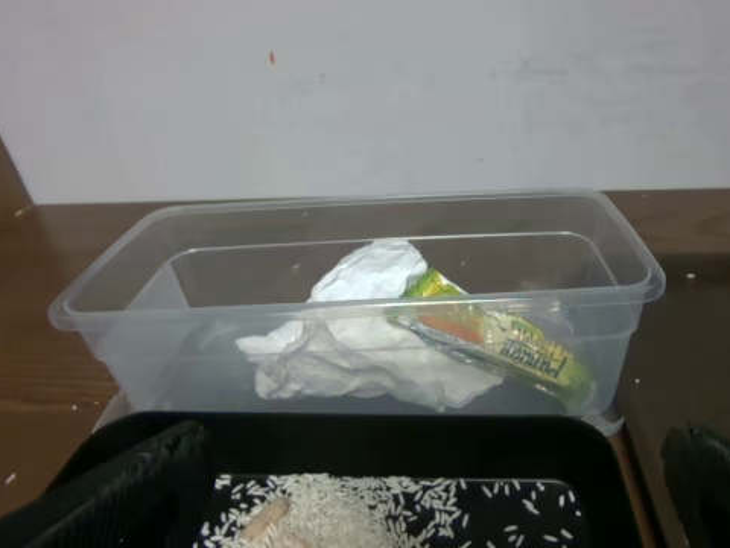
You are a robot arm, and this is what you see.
Prompt: Which side would I find the black tray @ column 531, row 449 on relative to my fingers, left or right?
Response: right

Prompt: Estimate the camera's range to the black tray. Measure in cm.
Response: 26.2

